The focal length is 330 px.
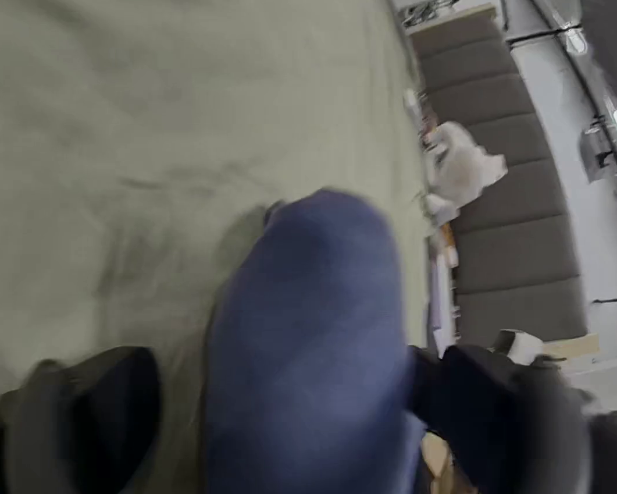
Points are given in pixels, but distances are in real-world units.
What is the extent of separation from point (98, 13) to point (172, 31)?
0.037 m

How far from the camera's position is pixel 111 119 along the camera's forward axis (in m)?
0.088

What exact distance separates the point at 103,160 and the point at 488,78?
1103 millimetres

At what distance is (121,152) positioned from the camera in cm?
9.2

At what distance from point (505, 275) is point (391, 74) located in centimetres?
56.9

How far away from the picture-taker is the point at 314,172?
213 millimetres

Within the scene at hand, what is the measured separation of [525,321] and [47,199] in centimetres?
90.5

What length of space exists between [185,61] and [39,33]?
0.214 feet

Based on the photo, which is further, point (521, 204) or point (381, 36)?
point (521, 204)

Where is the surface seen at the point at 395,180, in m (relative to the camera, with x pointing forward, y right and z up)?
(0.413, 0.113, 0.084)

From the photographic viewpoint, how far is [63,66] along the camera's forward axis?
0.233ft

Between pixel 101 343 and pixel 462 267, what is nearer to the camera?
pixel 101 343

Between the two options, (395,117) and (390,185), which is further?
(395,117)

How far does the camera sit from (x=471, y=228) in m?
0.817

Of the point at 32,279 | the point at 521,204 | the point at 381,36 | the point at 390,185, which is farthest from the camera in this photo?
the point at 521,204

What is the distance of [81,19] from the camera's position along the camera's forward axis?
2.90 inches

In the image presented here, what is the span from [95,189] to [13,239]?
0.029m

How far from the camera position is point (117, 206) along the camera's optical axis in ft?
0.293

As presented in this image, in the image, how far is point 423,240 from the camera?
21.32 inches

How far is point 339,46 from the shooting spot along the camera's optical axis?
302 millimetres

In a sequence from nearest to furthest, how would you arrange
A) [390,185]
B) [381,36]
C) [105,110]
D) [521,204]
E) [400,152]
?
[105,110] < [390,185] < [400,152] < [381,36] < [521,204]

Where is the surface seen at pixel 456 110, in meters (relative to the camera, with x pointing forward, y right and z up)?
(0.885, 0.460, 0.406)

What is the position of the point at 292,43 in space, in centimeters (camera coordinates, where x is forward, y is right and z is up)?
(20.7, -1.1, 14.6)
